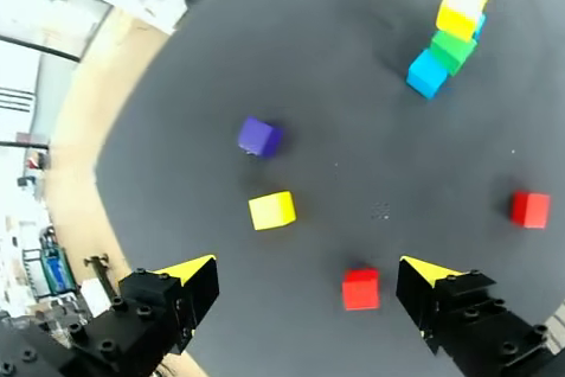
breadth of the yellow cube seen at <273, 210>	4.3 centimeters.
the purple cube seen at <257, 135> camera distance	23.7 centimeters.
